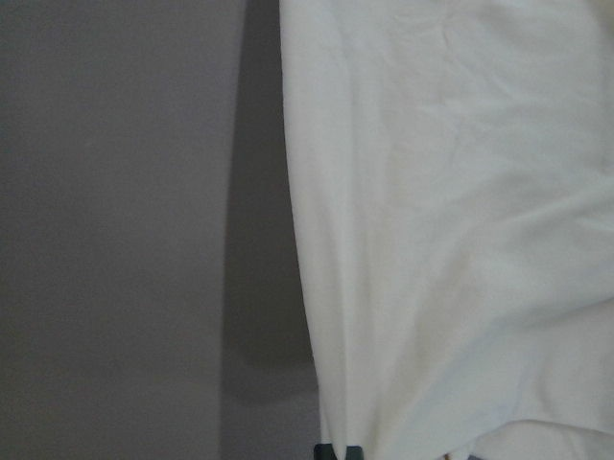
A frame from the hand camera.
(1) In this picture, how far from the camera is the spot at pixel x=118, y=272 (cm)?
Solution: 19.3 centimetres, roughly.
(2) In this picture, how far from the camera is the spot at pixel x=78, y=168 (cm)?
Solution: 19.2 centimetres, roughly.
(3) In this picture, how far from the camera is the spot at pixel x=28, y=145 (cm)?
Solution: 18.8 centimetres, roughly.
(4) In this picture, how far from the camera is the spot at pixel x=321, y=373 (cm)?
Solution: 15.7 centimetres, roughly.
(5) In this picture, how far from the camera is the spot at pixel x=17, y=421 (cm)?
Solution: 18.4 centimetres, roughly.
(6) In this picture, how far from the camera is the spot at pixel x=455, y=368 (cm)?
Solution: 20.8 centimetres, roughly.
